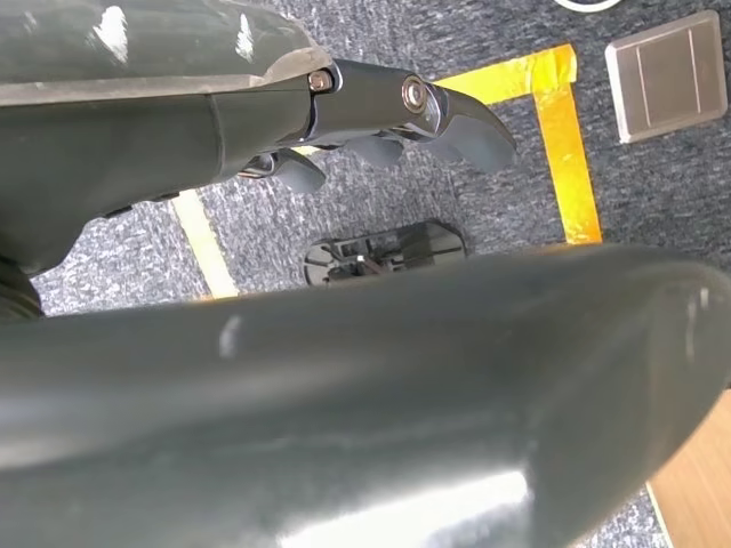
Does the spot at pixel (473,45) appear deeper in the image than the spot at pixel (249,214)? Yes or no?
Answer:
no
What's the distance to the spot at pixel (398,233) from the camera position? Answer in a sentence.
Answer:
I'd say 72.7 centimetres.
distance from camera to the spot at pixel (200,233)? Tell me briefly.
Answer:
Somewhere near 81.6 centimetres.
